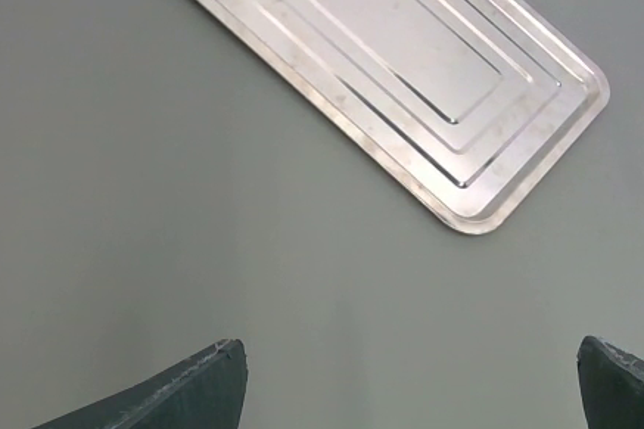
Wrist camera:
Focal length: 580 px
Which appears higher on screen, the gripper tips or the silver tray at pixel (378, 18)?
the silver tray at pixel (378, 18)
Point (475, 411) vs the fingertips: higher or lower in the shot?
lower
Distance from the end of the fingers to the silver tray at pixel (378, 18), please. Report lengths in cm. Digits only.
44.4
